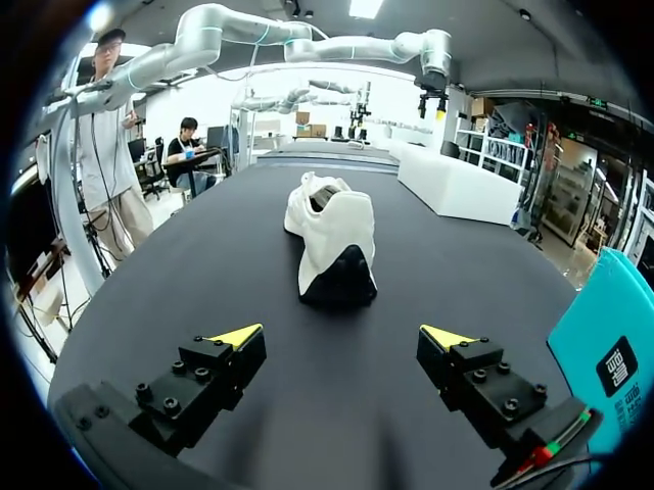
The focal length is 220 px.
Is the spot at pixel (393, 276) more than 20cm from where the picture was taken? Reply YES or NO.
YES.

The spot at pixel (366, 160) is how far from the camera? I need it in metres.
1.265m.

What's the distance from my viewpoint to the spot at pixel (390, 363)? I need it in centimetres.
17.6cm.

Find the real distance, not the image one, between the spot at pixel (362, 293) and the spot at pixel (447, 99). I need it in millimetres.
715mm.

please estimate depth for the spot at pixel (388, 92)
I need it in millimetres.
3561mm.

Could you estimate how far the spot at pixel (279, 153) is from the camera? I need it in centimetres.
132.5cm.

